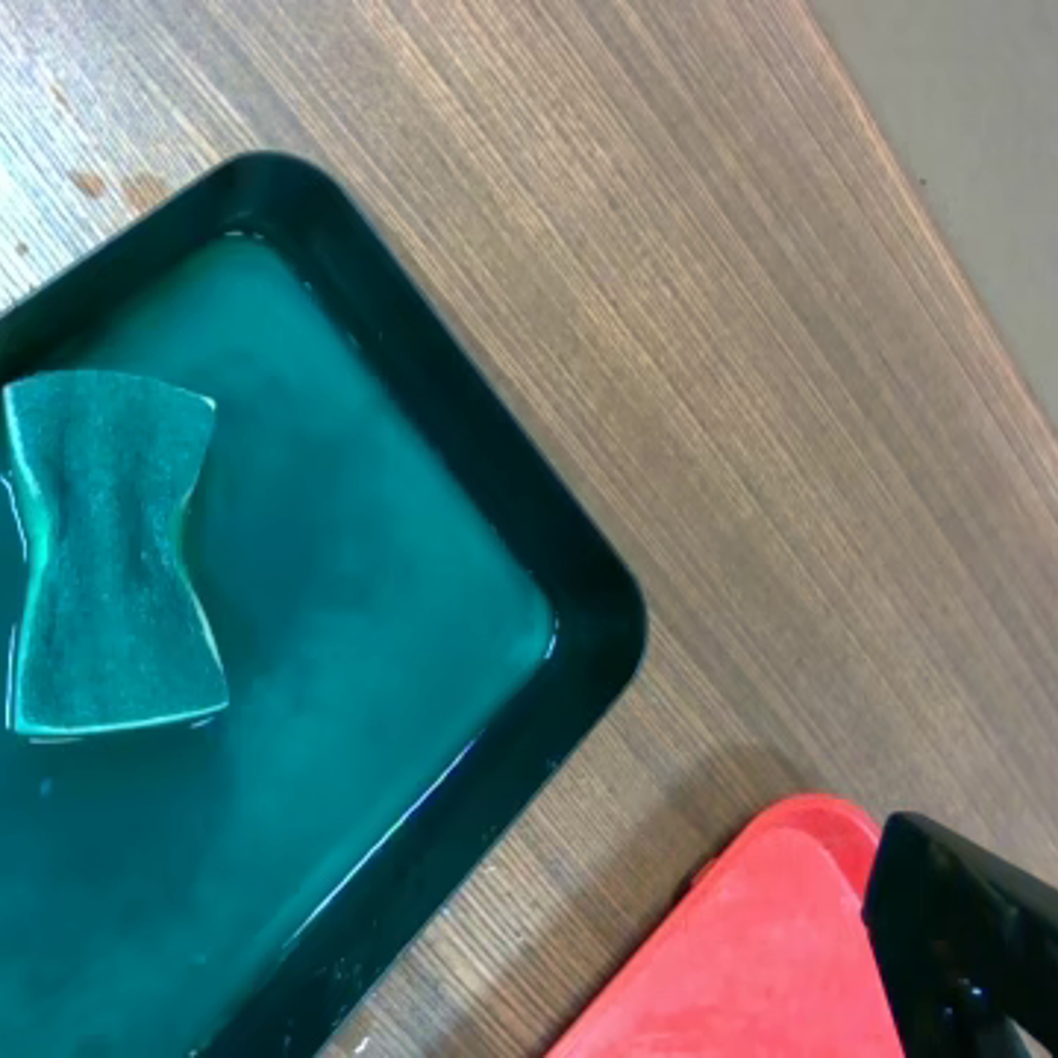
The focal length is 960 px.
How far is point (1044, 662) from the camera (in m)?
0.43
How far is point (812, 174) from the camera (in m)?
0.40
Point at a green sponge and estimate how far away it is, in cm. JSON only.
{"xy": [110, 430], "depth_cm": 24.0}
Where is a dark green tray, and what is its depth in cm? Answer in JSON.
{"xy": [265, 195], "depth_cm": 27.2}
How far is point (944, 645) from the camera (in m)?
0.41
